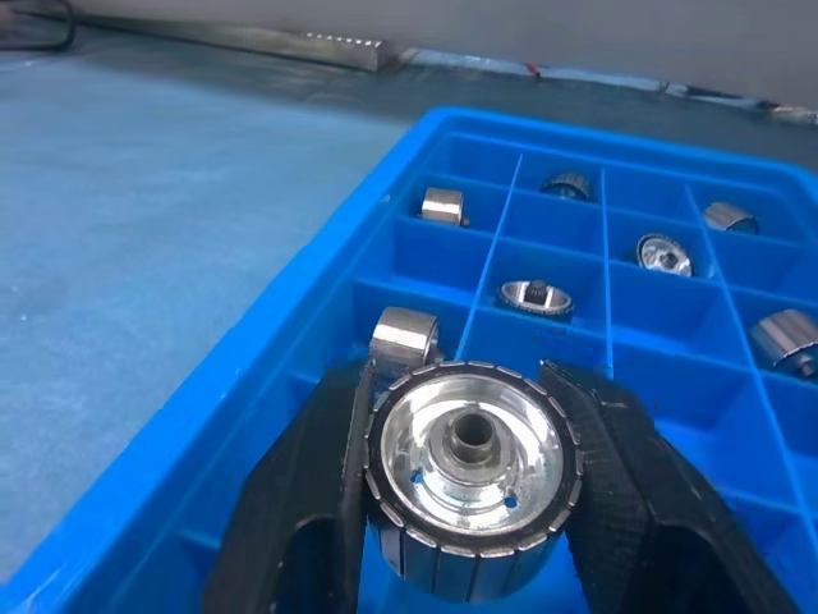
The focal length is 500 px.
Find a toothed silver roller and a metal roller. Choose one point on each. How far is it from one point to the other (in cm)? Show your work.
Toothed silver roller: at (476, 457), depth ≈ 7.4 cm
Metal roller: at (722, 216), depth ≈ 28.7 cm
Gap in the image plane ≈ 18.9 cm
Depth gap = 28.7 - 7.4 = 21.3 cm
Distance = √(gap in the image plane² + depth gap²) = √(18.9² + 21.3²) = 28.5 cm
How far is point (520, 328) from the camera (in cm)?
19.4
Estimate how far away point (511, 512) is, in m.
0.070
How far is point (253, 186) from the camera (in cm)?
35.3
